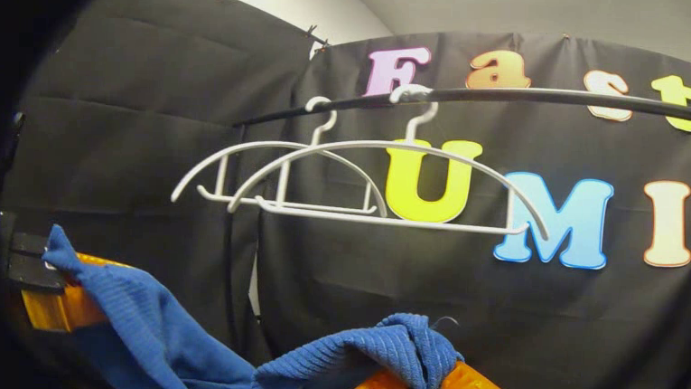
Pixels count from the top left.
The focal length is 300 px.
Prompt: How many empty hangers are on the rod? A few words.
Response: Two empty hangers

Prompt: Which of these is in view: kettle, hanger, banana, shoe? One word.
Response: Hanger

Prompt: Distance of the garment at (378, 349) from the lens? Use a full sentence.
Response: Relative to the camera, the garment at (378, 349) sits at a depth of 10.2 cm.

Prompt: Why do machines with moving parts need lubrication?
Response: Lubrication reduces friction and wear between the moving parts.

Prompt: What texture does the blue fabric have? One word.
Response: Ribbed

